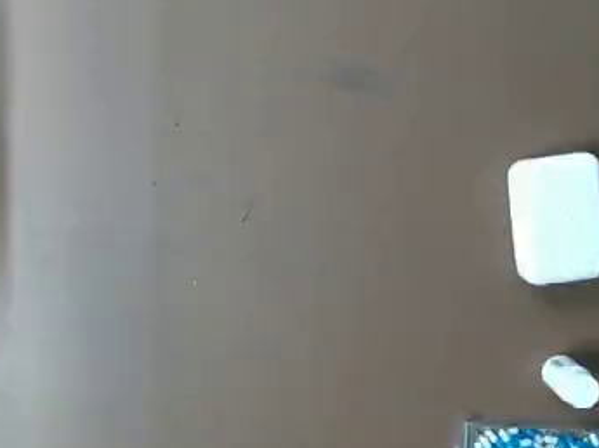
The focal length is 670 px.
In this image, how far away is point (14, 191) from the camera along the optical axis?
1.959 ft

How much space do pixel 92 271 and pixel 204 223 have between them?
0.109 metres

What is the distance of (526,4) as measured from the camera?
58.0cm

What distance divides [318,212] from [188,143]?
12.9cm

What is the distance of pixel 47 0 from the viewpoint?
58.4cm

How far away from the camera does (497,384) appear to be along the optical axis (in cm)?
60.5

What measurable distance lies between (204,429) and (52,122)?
30.6 cm

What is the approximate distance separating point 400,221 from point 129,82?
265 millimetres

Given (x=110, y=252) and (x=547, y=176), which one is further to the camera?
(x=110, y=252)

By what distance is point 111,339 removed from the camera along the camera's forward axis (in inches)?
23.87

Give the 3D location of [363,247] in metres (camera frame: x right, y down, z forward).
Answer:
(0.057, 0.021, 0.597)

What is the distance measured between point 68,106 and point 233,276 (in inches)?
8.10

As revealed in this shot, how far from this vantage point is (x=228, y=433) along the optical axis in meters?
0.611

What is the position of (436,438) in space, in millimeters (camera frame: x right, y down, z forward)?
(127, 198, 610)

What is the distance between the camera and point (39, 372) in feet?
1.999

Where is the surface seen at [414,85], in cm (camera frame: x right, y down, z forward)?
(9.9, -11.9, 58.6)

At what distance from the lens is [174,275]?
0.601m

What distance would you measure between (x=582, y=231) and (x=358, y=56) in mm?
241

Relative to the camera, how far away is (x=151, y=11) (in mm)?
583

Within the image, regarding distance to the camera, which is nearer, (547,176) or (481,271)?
(547,176)

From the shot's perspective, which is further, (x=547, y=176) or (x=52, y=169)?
(x=52, y=169)
